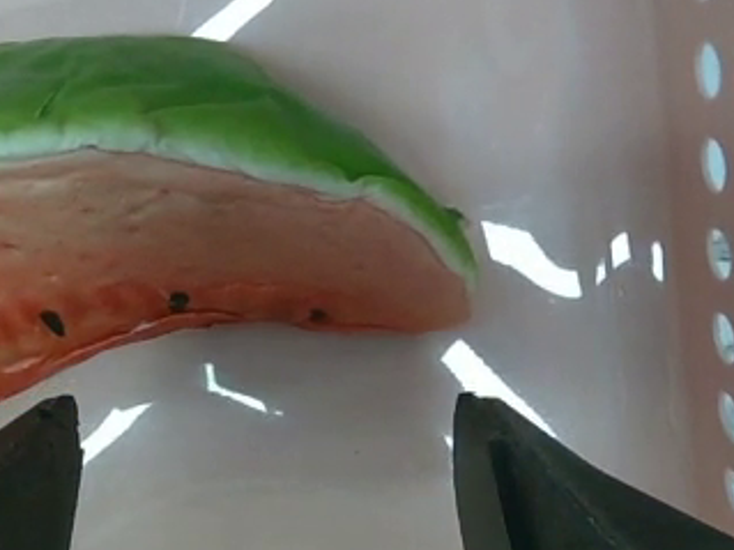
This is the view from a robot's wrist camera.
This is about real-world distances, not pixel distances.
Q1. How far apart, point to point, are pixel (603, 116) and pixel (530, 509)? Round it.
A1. Close to 4 inches.

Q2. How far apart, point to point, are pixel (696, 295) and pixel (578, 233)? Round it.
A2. Close to 1 inch.

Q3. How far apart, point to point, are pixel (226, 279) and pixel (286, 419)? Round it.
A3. Close to 2 inches.

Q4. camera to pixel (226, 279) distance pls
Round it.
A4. It's about 6 inches away.

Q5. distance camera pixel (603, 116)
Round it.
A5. Maybe 7 inches.

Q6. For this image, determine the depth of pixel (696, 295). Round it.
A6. Its depth is about 7 inches.

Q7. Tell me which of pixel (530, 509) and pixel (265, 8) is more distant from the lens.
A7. Pixel (265, 8) is further.

